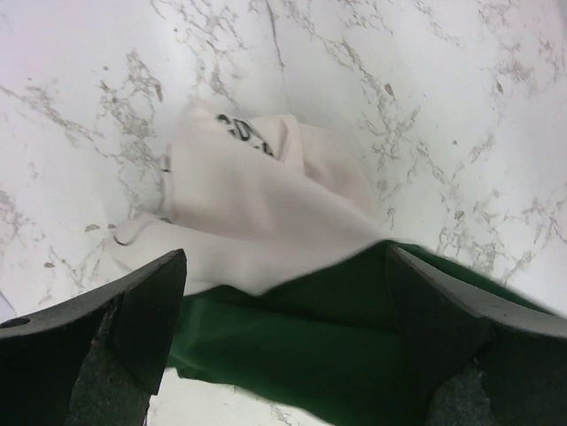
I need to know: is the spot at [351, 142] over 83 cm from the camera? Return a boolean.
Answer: false
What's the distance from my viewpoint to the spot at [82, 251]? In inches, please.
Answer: Roughly 14.7 in from the viewpoint.
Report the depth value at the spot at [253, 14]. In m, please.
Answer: Maybe 0.373 m.
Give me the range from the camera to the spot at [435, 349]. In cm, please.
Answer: About 10.0 cm.
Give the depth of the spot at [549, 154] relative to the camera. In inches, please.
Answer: About 15.6 in.
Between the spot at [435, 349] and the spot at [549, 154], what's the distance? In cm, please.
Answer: Best guess: 40.9 cm.
